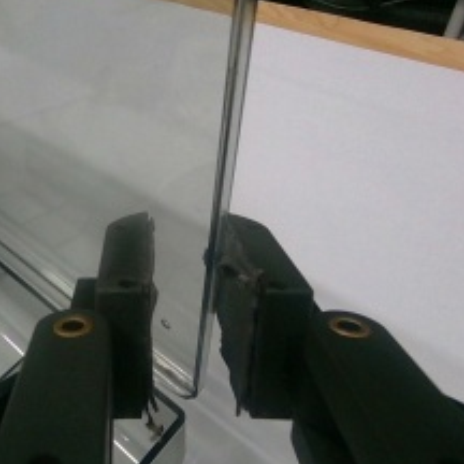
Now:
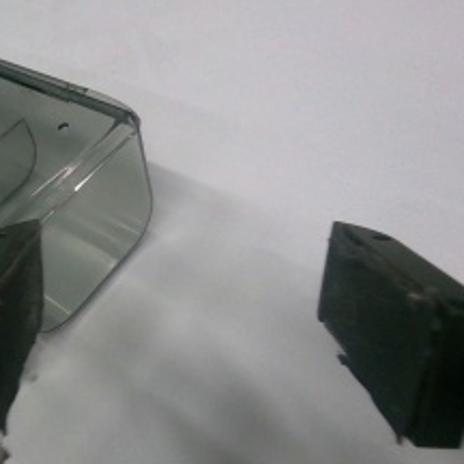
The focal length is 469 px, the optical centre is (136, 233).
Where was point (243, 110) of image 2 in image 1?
hidden
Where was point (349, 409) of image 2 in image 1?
out of view
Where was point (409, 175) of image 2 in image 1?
hidden
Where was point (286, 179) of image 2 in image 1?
hidden
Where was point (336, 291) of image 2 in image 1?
on the gripper
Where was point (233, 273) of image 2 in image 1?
out of view
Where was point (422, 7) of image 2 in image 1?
[459, 210]
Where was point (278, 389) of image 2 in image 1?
out of view
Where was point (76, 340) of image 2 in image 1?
out of view
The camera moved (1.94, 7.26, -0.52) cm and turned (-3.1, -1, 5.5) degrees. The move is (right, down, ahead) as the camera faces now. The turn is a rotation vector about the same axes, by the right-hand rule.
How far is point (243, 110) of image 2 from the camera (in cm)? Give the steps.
Same point in image 1: hidden, so can't triangulate
Estimated depth ≈ 20.3 cm
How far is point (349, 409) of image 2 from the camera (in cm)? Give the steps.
Same point in image 1: out of view, so can't triangulate
Estimated depth ≈ 12.2 cm
